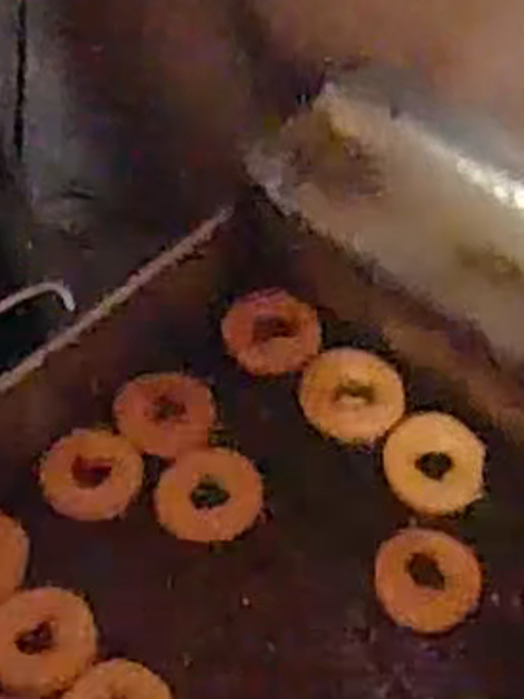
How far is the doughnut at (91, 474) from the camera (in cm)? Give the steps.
Edges: (38, 474), (144, 474)
Real span ≈ 7.7 cm
Apparent span = 144 - 38 = 106 px
Focal length ≈ 1280 px
Distance from the camera = focal length · real span / apparent span = 1280 · 7.7 / 106 = 93.0 cm
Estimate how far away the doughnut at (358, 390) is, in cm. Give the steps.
Edges: (297, 395), (406, 395)
Real span ≈ 7.9 cm
Apparent span = 406 - 297 = 109 px
Distance from the camera = focal length · real span / apparent span = 1280 · 7.9 / 109 = 92.8 cm
